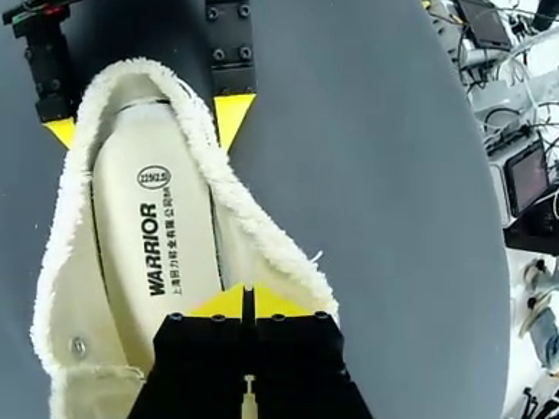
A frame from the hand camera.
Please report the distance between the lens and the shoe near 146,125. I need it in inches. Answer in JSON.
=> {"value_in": 5.4}
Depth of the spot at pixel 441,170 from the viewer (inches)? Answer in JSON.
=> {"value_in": 8.1}
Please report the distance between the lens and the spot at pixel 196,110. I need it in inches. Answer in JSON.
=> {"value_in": 5.0}
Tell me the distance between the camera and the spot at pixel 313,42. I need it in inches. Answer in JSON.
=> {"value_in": 7.1}
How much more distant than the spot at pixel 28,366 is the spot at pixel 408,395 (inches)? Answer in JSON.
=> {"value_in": 2.5}
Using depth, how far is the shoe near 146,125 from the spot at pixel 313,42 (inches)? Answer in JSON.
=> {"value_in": 4.8}
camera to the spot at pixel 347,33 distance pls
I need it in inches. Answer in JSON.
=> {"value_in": 7.2}
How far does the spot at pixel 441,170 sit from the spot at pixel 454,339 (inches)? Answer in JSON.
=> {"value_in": 5.9}
